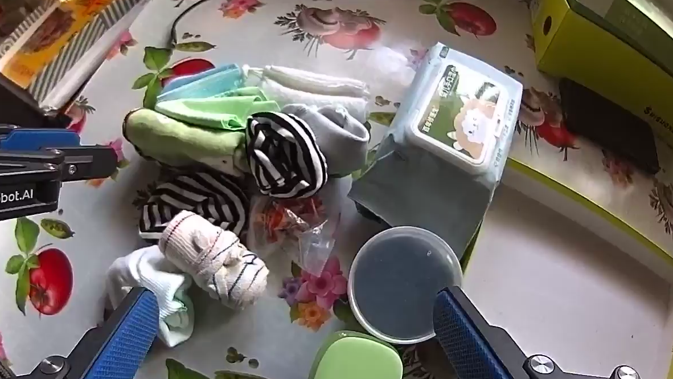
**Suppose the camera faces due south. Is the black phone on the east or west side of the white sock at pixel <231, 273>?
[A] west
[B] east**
[A] west

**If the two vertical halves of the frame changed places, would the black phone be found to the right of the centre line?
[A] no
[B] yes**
[A] no

